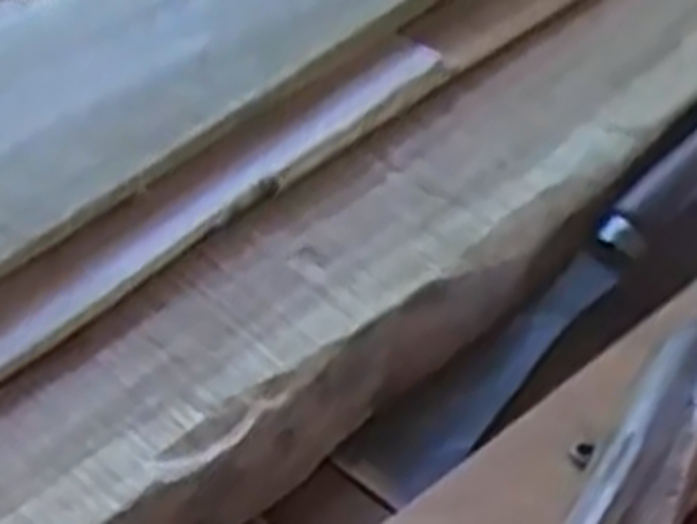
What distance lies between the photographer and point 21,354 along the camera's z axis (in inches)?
17.81

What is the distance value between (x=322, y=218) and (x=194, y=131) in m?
0.058

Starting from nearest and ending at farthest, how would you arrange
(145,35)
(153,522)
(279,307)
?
(153,522), (279,307), (145,35)

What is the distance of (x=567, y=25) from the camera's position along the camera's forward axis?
602 mm

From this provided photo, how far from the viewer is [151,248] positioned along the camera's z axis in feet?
1.608

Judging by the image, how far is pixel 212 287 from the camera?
0.485m

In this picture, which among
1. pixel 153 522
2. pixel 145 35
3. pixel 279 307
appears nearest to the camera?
pixel 153 522

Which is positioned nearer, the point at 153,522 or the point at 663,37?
the point at 153,522

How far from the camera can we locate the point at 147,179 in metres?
0.502

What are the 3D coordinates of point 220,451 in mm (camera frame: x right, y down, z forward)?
(-41, 61, 440)

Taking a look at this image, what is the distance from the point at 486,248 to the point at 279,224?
0.252 ft

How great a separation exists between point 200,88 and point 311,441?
150 millimetres

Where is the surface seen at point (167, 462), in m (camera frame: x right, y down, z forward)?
(-0.057, 0.063, 0.432)

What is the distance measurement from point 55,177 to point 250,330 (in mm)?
91

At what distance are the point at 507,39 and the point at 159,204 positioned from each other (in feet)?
0.585

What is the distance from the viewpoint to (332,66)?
55.1 centimetres

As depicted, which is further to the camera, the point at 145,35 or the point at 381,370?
the point at 145,35

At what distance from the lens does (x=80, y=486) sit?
0.422 m

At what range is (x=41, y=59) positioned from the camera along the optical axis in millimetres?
542

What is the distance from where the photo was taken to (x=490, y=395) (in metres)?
0.494

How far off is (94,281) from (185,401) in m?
0.058

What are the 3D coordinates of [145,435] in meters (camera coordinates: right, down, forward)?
(-0.065, 0.056, 0.439)
